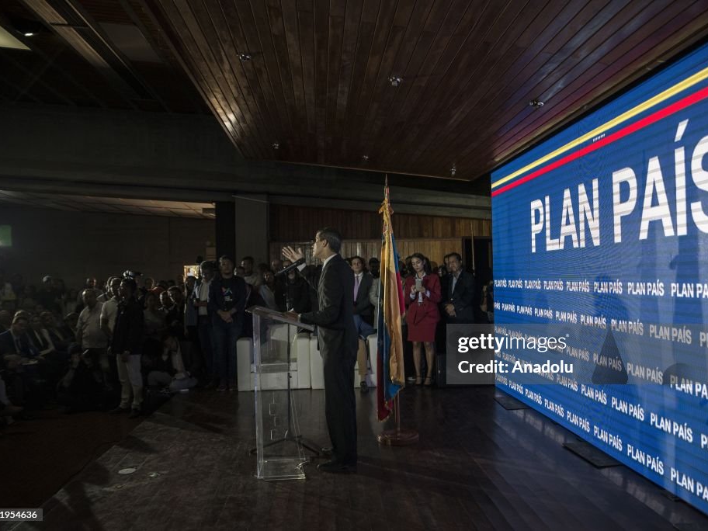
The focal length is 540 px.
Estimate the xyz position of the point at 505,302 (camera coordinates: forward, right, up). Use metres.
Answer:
(6.36, 1.80, -0.44)

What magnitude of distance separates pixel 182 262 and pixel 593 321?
1293 cm

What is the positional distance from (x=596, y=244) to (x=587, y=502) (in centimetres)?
198

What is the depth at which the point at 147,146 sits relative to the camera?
10.5 m

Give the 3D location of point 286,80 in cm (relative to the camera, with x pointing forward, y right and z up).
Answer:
(457, -57, 155)

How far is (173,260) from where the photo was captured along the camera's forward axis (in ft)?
50.1

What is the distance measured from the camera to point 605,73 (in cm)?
400

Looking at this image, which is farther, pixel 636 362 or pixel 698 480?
pixel 636 362

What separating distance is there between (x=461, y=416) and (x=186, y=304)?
13.4 ft

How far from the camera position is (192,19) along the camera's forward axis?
366 centimetres

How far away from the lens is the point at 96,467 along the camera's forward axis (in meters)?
4.14

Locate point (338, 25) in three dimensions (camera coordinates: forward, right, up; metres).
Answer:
(3.51, -0.10, 1.55)

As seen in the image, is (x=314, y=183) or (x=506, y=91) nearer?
(x=506, y=91)

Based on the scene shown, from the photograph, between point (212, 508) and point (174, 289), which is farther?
point (174, 289)

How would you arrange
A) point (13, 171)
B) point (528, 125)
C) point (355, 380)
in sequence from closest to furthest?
1. point (528, 125)
2. point (355, 380)
3. point (13, 171)

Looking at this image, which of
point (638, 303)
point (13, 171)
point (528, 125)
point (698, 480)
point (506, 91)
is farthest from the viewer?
point (13, 171)

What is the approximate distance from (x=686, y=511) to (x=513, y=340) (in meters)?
3.00

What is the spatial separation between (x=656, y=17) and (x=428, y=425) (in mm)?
3717

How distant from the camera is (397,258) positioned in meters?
4.88

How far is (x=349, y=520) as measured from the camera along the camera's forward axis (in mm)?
3111

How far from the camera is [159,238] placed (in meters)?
15.2

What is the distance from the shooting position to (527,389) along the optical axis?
571cm

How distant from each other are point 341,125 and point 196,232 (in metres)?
10.6
